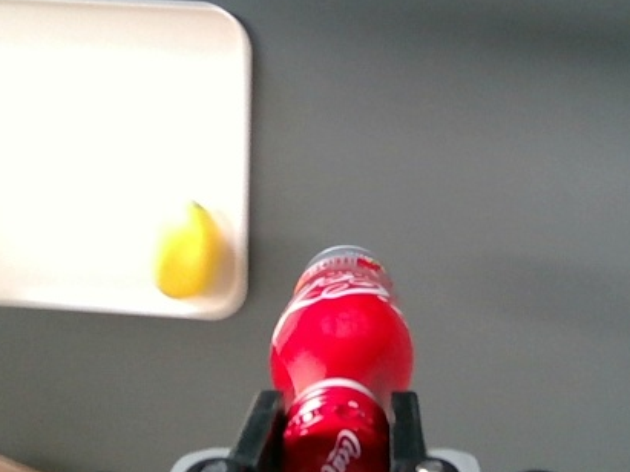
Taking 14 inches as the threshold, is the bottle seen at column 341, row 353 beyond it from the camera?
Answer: no
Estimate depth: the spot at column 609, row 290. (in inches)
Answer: I'd say 19.9 inches.
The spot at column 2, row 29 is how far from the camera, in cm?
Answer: Somewhere near 50.3 centimeters.
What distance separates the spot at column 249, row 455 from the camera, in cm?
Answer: Approximately 12.0 centimeters.
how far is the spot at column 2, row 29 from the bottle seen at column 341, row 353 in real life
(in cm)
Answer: It's about 47.6 centimeters.
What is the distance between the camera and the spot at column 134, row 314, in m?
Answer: Somewhere near 0.548 meters.
